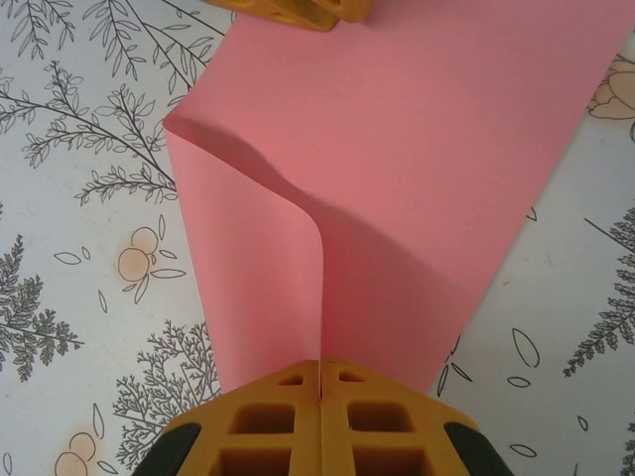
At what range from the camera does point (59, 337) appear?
11.4cm

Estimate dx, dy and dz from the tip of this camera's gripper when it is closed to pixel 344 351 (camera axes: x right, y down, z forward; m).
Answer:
(0.006, -0.005, 0.005)

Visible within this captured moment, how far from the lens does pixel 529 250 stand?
0.096 m

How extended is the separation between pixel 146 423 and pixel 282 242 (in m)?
0.063

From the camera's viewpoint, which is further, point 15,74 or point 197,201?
point 15,74

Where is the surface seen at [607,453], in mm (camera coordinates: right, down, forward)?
(66, 49, 88)

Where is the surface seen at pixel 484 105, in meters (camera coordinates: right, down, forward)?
(0.043, -0.034, 0.101)

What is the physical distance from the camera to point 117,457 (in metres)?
0.107

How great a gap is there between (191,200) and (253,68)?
0.139ft

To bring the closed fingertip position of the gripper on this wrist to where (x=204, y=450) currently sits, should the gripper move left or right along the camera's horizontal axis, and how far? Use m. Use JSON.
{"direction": "left", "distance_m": 0.017}

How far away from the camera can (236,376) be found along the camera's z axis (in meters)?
0.101

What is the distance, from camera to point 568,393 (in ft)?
0.298

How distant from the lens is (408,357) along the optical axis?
0.097 m

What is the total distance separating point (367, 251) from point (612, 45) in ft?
0.266

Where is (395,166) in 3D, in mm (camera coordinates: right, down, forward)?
(20, -19, 102)

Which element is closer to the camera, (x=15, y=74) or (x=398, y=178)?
(x=398, y=178)

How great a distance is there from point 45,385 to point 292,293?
0.261 ft

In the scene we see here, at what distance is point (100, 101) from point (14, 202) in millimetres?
42

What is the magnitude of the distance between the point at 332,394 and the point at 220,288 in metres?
0.045

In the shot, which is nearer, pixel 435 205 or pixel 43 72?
pixel 435 205

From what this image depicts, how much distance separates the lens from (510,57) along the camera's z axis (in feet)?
0.330

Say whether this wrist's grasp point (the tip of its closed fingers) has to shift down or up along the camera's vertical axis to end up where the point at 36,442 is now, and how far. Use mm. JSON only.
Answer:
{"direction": "down", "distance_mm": 25}

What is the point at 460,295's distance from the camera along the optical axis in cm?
9.7

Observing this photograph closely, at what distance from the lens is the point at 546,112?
3.87 inches

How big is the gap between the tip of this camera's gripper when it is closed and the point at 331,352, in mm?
8
